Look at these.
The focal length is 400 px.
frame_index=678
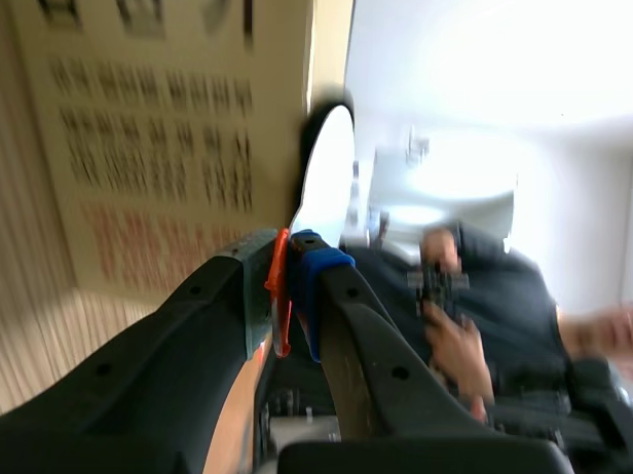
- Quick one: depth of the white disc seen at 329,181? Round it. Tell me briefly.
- Approximately 6 inches.
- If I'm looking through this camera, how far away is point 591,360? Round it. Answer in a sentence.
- Point 591,360 sits about 34 inches away.
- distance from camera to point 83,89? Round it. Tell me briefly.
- Maybe 5 inches.
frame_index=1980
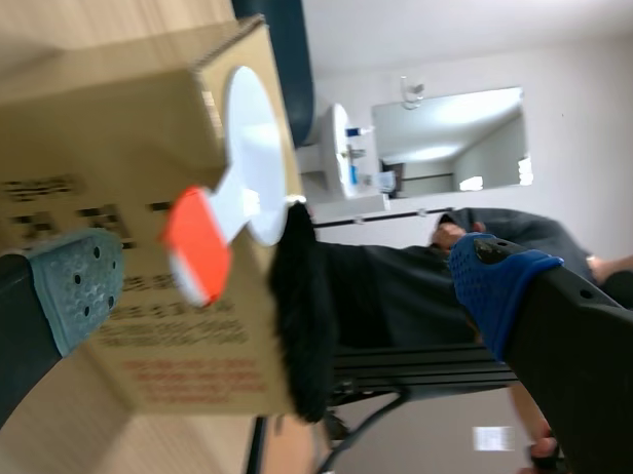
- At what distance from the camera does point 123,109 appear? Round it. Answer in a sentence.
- Its depth is about 5 inches.
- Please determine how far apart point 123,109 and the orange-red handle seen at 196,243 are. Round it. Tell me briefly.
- About 2 inches apart.
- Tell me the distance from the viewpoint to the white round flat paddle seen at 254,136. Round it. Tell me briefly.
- Around 6 inches.
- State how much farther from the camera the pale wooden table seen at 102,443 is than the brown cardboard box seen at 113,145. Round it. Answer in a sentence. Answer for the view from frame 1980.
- I'd say 3 inches.
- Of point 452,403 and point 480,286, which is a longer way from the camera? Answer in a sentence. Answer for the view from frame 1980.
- Point 452,403 is further.
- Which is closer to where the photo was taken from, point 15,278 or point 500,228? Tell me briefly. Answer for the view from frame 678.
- Point 15,278, by the look of it.
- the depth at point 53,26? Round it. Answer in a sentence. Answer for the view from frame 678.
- It's about 5 inches away.
